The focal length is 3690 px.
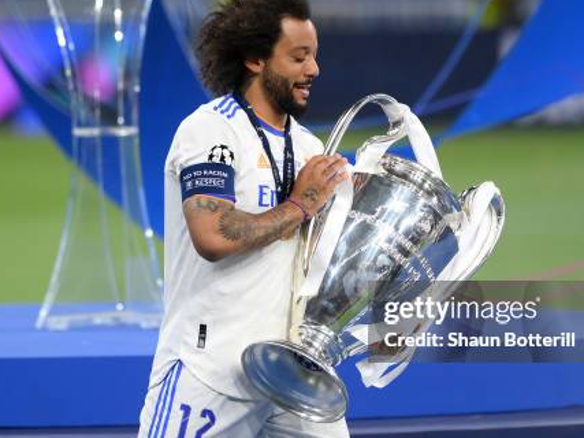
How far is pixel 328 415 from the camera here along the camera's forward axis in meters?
9.14

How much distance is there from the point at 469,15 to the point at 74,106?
28480 mm

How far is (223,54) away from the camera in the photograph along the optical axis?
9.56 meters

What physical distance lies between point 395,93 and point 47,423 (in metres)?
25.6

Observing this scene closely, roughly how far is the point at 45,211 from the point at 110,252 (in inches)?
658

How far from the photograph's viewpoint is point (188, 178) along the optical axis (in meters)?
9.06

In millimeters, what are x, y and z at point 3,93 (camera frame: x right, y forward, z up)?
(-3646, 46567, 1581)

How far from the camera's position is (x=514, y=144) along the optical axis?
42.1 metres

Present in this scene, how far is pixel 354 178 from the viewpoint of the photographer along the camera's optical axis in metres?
9.32

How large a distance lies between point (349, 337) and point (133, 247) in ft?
21.4

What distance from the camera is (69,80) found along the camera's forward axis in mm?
15306

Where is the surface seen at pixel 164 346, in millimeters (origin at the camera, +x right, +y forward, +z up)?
(-325, 9421, -327)

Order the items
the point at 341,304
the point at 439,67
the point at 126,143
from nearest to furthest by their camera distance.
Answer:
1. the point at 341,304
2. the point at 126,143
3. the point at 439,67

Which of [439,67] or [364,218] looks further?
[439,67]

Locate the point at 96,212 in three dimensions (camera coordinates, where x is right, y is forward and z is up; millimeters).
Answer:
(-833, 15703, 26)

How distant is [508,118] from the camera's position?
15665 mm

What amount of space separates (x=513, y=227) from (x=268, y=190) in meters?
18.3

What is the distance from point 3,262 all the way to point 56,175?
11501mm

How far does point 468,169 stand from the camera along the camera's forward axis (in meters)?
35.8

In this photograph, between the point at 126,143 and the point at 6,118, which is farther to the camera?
the point at 6,118

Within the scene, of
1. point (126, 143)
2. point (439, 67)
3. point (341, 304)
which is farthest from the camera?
point (439, 67)

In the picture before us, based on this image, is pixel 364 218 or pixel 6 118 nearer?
pixel 364 218

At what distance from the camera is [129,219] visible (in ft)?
51.7
